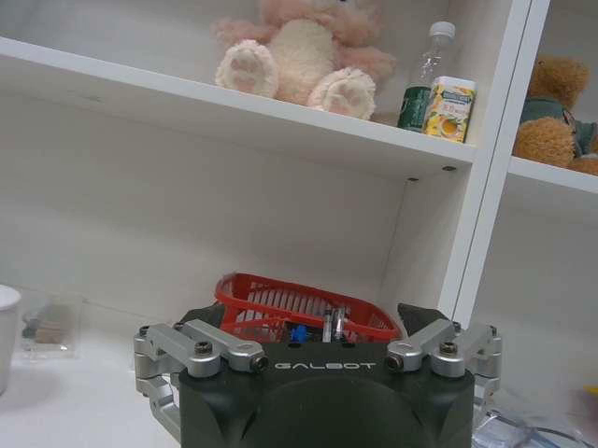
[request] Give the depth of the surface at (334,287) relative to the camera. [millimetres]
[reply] Roughly 634 millimetres from the viewpoint.
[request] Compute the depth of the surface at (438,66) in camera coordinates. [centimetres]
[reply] Estimated at 47.8 centimetres.
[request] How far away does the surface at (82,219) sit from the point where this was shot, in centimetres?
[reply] Approximately 62.7 centimetres.
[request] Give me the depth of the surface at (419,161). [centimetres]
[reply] Maybe 44.2 centimetres.
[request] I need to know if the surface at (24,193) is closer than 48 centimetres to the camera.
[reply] No
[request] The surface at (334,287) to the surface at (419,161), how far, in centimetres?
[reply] 27.7 centimetres or so.
